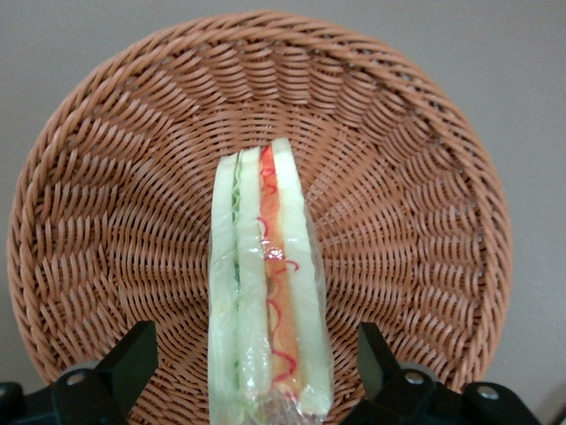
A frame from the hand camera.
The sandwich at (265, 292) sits 1.1 inches from the gripper's fingertips.
